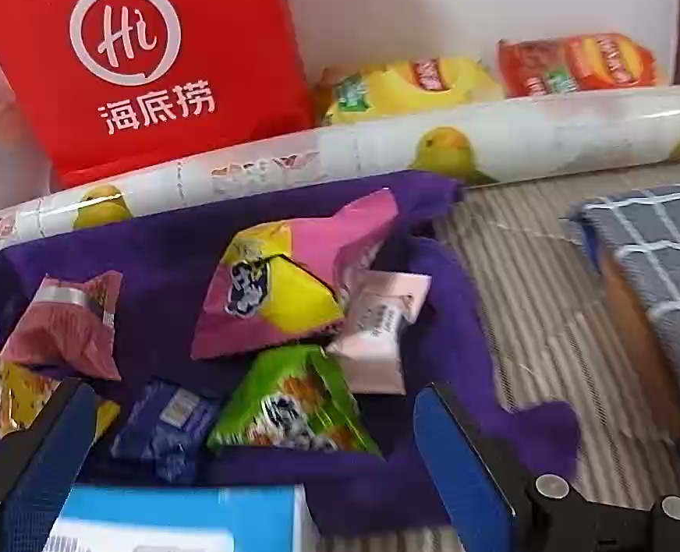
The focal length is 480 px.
Question: Is the spot at (486,172) or is the spot at (530,301) the farther one from the camera? Use a full sentence.
Answer: Between the spot at (486,172) and the spot at (530,301), the more distant from the lens is the spot at (486,172).

Question: depth of the spot at (562,226)
A rough figure will do. Use a full sentence.
Answer: The camera sees the spot at (562,226) at a depth of 32 centimeters.

Question: Say the depth of the spot at (515,360). A rough figure will do. Use a full sentence.
Answer: The distance from the camera to the spot at (515,360) comes out to 25 centimeters.

Question: Can you tell me whether the spot at (254,497) or the spot at (613,465) is closer to the camera? Use a full sentence.
Answer: The spot at (254,497) and the spot at (613,465) differ in depth, and the closer of them is the spot at (254,497).

Question: Check whether the distance from the camera to the spot at (572,184) exceeds 21 centimeters. Return a boolean.
Answer: true

Question: How far apart are the spot at (486,172) and the spot at (562,226) in real space, point to point? A rough figure will do. Use a full sentence.
Answer: Measured in 3D, the distance from the spot at (486,172) to the spot at (562,226) is 7 centimeters.

Question: How far is it from the spot at (515,360) over to the spot at (254,497)? A rough figure will do. Use a full sentence.
Answer: The spot at (515,360) and the spot at (254,497) sit about 16 centimeters from each other.

